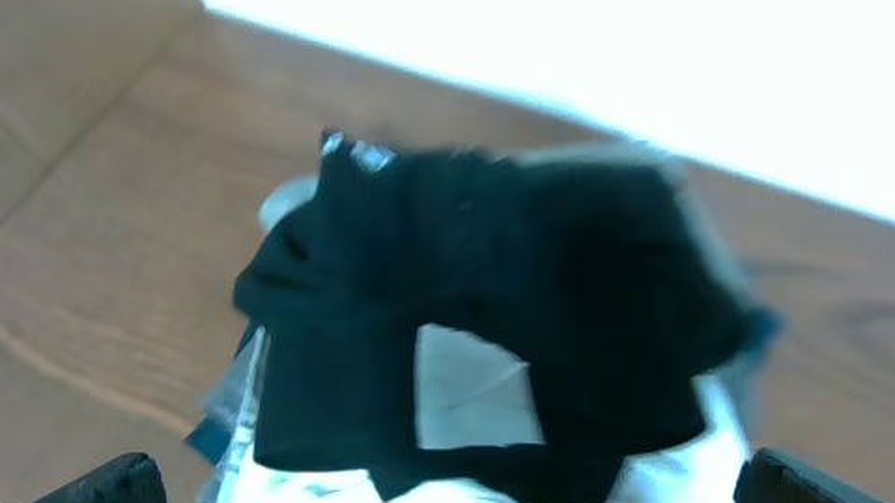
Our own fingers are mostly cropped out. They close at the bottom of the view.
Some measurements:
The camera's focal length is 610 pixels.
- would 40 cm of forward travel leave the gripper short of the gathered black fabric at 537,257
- no
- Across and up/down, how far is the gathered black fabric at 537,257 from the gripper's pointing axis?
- right 4 cm, down 6 cm
